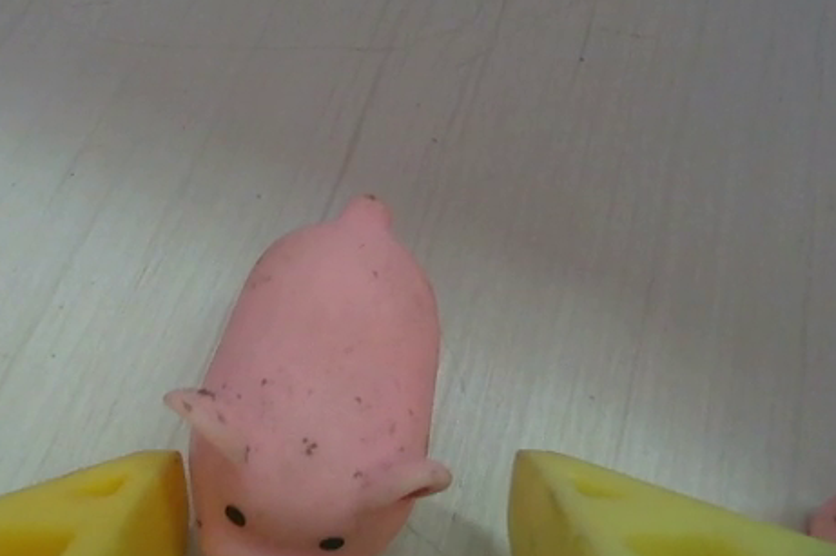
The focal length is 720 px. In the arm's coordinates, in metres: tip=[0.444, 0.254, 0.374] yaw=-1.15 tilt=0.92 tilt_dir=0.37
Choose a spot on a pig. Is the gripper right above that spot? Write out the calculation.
Pig: at (309, 417)
Going straight down, the gripper lands at: (349, 486)
Gap right in the image ≈ -0.006 m
Gap up in the image ≈ 0.005 m
Image right, in the arm's axes = (cos(yaw), sin(yaw)) = (cos(-1.15), sin(-1.15)) = (0.408, -0.913)
Image up, in the arm's axes = (-sin(yaw), cos(yaw)) = (0.913, 0.408)
Move = gap right × image right + gap up × image up = -0.006 × (0.408, -0.913) + 0.005 × (0.913, 0.408) = (0.002, 0.008) m
Goal = tip + move = (0.444, 0.254) + (0.002, 0.008) = (0.446, 0.262) m
Length of the move = √(0.002² + 0.008²) = 0.008 m
Lined up (within 0.02 m)? 0.008 < 0.02, so yes
